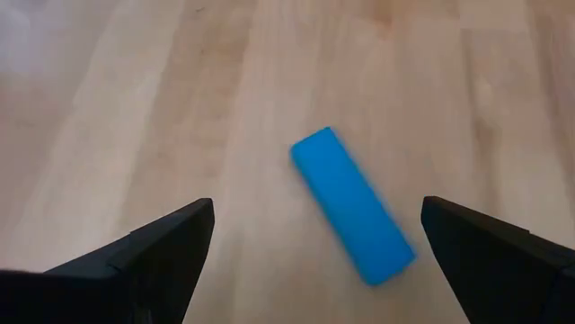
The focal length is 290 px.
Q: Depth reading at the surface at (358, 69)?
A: 0.180 metres
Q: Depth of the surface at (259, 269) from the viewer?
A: 0.138 metres
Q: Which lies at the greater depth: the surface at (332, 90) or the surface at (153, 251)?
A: The surface at (332, 90)
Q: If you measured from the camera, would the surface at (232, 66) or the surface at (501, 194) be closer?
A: The surface at (501, 194)
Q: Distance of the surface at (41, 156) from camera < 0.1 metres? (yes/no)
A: No
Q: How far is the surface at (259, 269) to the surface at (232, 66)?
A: 0.120 metres
